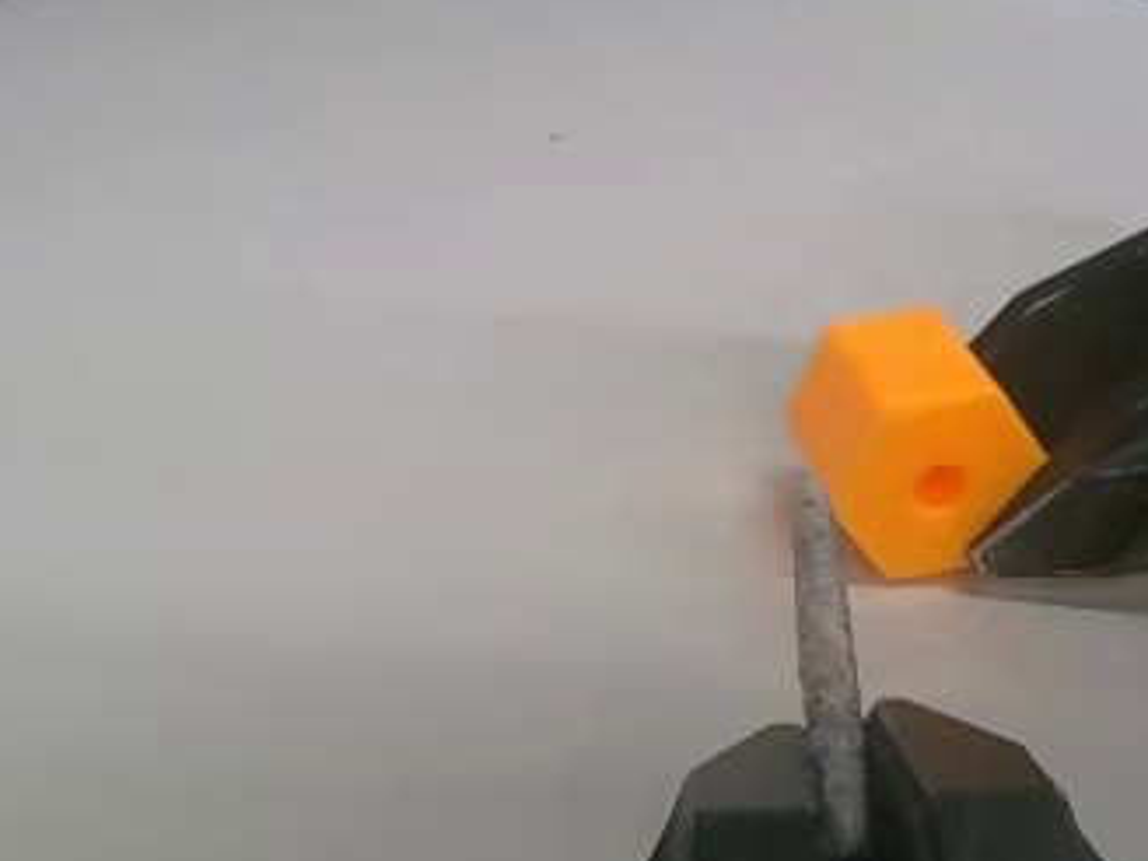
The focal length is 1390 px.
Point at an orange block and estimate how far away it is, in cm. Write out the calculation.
Position in the image: (915, 442)
Opposite edges: (826, 330), (979, 534)
Size in the image = sqrt((979 - 826)^2 + (534 - 330)^2) = 255 px
True size: about 3.6 cm
Distance = focal length * true size / size in the image = 1390 * 3.6 / 255 = 19.6 cm
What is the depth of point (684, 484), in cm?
21.6
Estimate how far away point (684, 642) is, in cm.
18.5
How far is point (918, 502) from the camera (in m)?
0.194
